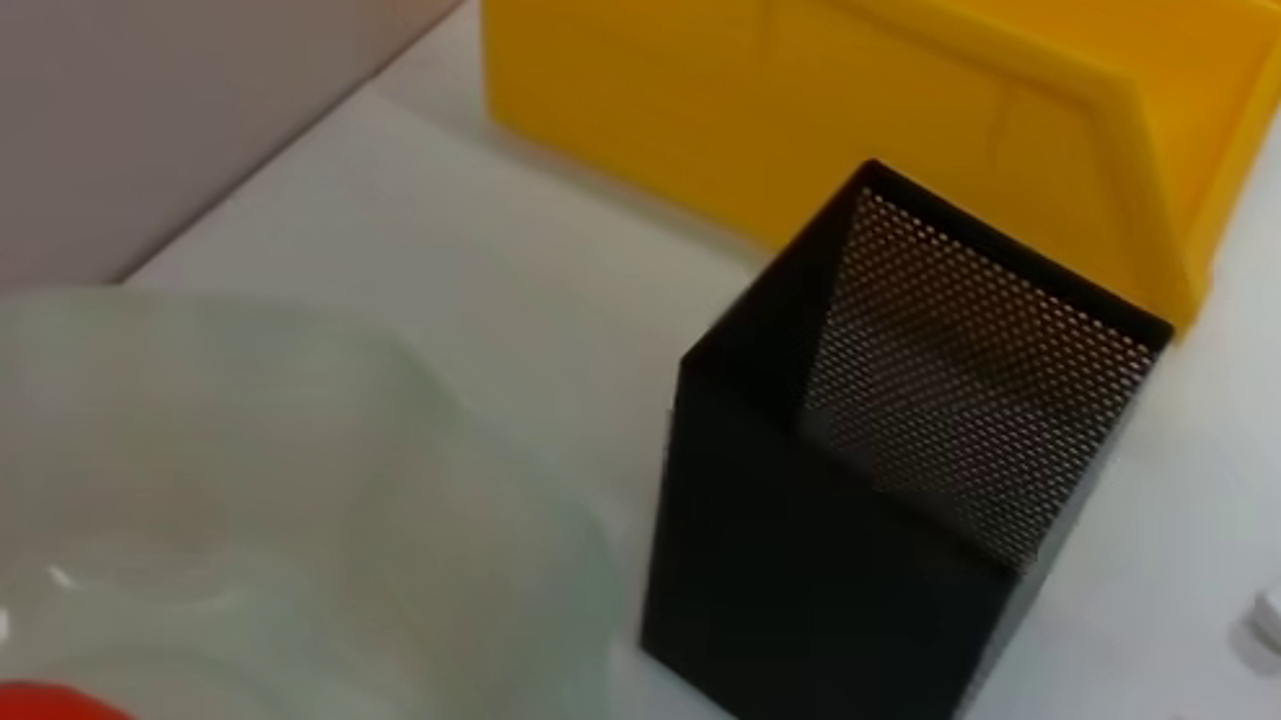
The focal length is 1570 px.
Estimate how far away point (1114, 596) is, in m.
0.393
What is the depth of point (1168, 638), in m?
0.387
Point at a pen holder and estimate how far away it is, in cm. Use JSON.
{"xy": [899, 415], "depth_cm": 37.5}
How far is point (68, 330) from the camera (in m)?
0.352
